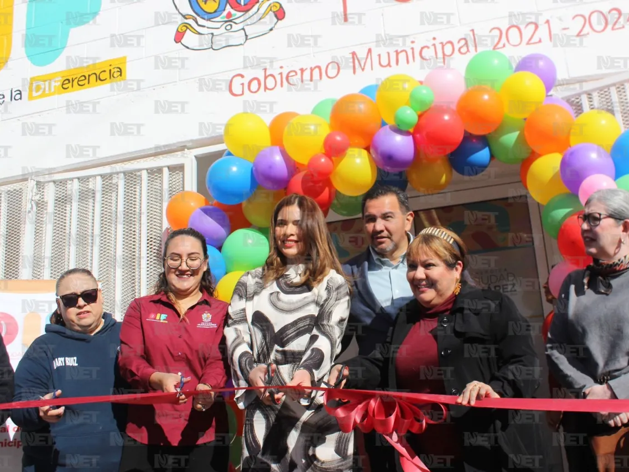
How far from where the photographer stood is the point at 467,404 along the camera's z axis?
81.4 inches

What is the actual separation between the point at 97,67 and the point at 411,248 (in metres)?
3.89

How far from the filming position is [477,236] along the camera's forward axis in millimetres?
4488

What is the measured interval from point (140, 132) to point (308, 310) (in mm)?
3020

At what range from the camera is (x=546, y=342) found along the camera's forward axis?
2693 millimetres

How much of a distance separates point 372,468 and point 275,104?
113 inches

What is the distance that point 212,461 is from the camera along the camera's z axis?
2686 mm

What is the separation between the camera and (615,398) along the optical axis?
2.23 m

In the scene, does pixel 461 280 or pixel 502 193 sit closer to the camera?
pixel 461 280

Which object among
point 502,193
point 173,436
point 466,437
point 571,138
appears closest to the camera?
point 466,437

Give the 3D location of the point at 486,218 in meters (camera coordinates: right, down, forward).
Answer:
(1.22, -0.13, 4.45)

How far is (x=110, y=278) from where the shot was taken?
467cm

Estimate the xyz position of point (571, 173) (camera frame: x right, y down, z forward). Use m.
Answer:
(1.24, -0.30, 3.02)

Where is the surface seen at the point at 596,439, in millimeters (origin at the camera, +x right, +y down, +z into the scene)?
(1056, 764, 2339)

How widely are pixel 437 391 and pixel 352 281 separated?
2.55 feet

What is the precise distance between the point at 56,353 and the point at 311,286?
1.30 meters

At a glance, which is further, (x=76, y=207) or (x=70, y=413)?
(x=76, y=207)

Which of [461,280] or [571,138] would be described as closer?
[461,280]

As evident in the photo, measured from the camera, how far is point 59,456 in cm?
287

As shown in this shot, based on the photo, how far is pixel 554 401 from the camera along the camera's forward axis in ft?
6.56

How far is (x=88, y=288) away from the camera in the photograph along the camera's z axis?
119 inches

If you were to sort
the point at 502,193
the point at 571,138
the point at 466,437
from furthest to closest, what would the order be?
the point at 502,193
the point at 571,138
the point at 466,437

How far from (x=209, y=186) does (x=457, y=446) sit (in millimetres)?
2206
